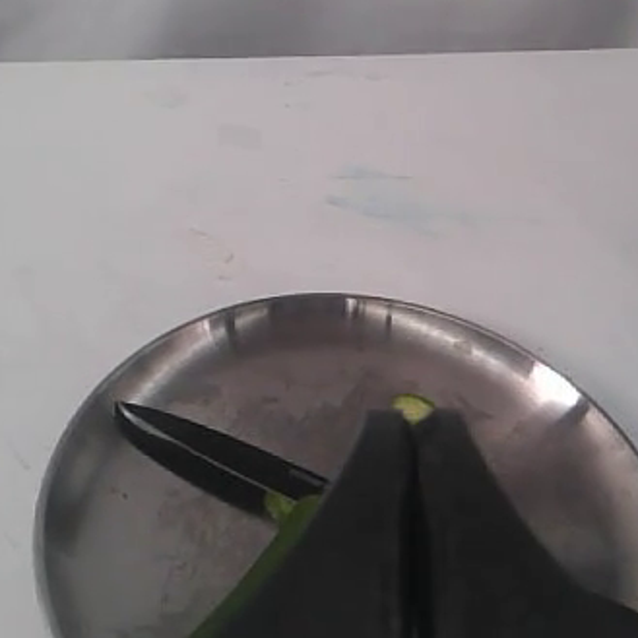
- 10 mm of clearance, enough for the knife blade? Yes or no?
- no
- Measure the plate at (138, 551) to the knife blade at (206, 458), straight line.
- 47 mm
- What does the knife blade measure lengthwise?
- 86 mm
